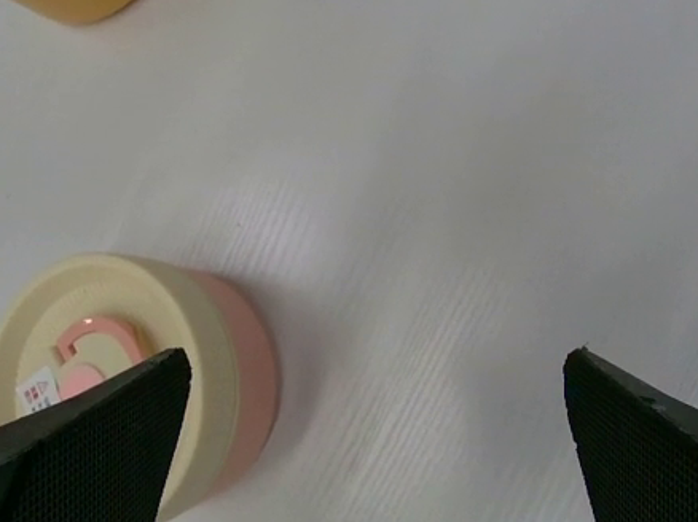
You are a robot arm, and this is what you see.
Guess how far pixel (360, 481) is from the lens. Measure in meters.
0.270 m
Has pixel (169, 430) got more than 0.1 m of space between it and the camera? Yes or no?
Yes
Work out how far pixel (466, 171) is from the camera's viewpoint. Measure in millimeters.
268 mm
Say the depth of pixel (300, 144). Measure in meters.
0.301 m
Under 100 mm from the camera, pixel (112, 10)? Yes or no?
No
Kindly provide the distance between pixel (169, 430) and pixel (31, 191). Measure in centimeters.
28.1 cm
